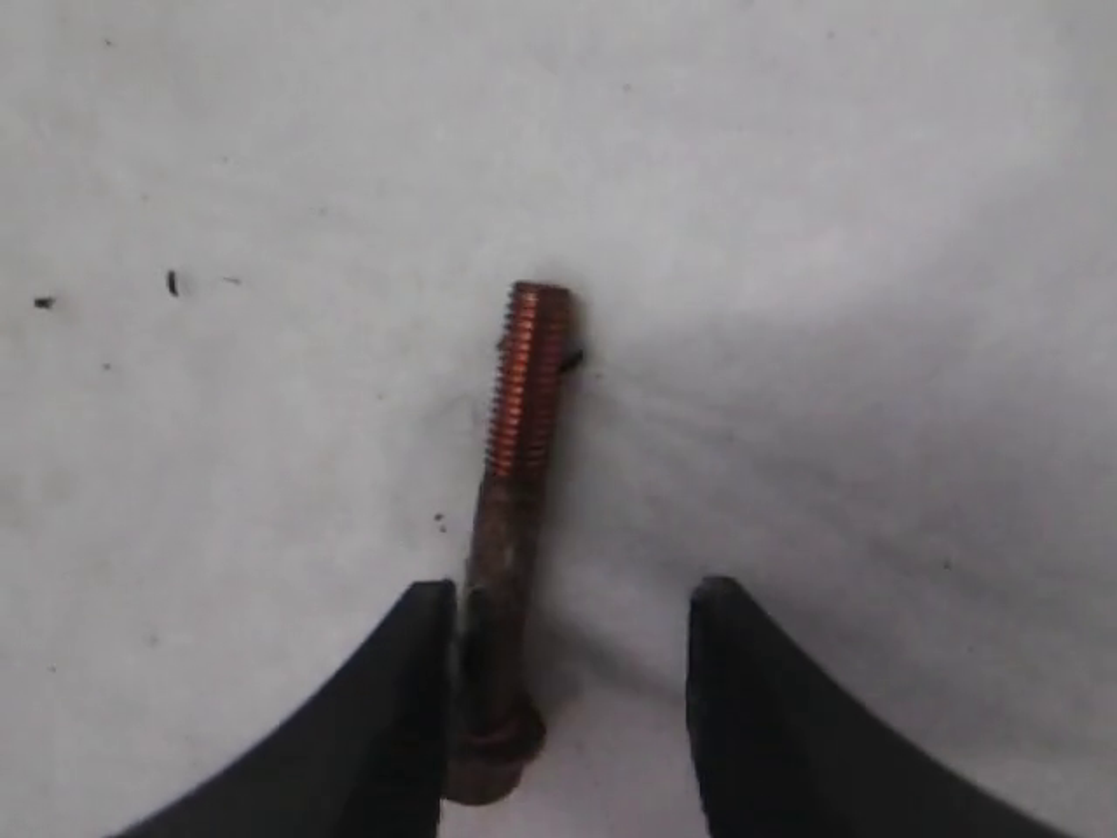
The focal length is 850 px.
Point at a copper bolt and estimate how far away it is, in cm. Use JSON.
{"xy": [501, 732], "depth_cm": 12.8}
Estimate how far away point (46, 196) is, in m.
0.125
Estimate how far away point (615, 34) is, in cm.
11.2
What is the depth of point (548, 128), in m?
0.115
